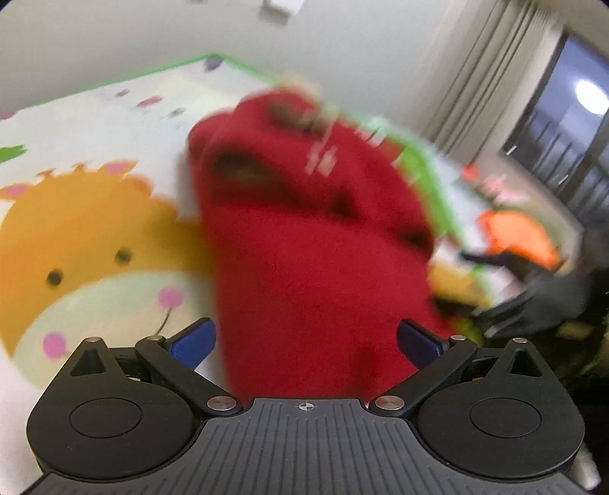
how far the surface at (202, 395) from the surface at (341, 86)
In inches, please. 51.9 in
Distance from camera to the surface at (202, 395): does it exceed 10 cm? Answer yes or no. no
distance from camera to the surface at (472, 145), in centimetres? 184.2 cm
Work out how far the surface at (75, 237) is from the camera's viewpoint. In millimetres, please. 168 mm
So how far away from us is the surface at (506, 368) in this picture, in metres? 0.066 m
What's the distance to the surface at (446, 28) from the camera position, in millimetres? 1134 mm
